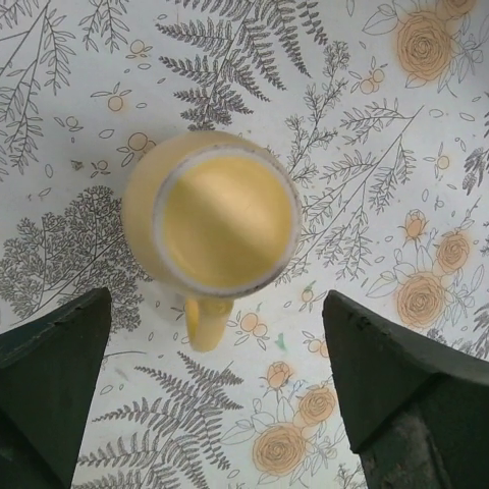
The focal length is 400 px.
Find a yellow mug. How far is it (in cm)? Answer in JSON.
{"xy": [212, 216], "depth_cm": 14.0}
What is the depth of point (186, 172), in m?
0.14
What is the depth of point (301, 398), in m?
0.28
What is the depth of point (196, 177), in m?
0.14
